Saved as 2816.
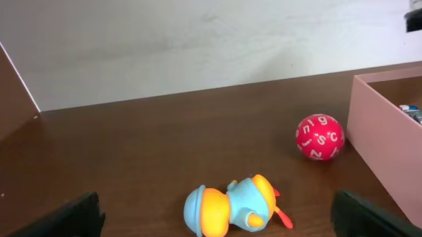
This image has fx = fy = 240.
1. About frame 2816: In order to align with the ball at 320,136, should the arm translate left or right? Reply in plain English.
Relative to the gripper, the ball at 320,136 is on the right.
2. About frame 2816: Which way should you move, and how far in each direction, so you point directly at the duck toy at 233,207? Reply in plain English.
The in-plane displacement between the gripper axis and the duck toy at 233,207 amounts to 1.6 centimeters right and 12.3 centimeters down.
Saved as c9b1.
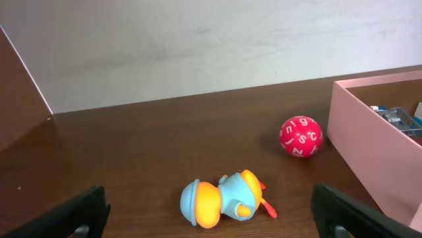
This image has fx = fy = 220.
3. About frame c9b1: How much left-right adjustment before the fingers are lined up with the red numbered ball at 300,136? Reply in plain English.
To be in line with the red numbered ball at 300,136, the fingertips should slide 13.2 centimeters right.
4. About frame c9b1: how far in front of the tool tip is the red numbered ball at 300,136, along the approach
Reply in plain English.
For the fingertips to be even with the red numbered ball at 300,136, the arm must advance 20.3 centimeters.
